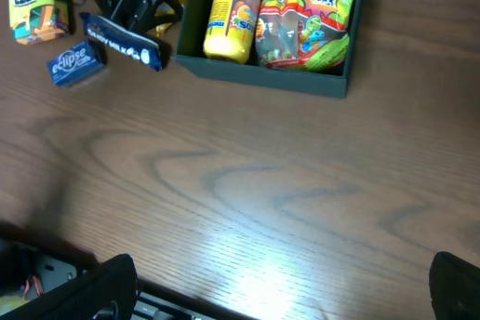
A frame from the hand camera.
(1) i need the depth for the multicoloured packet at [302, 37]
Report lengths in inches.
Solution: Approx. 14.1 inches.
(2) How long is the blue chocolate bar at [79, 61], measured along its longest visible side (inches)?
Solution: Approx. 3.2 inches.
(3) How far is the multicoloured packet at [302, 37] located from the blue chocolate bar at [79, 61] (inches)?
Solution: Approx. 12.8 inches.
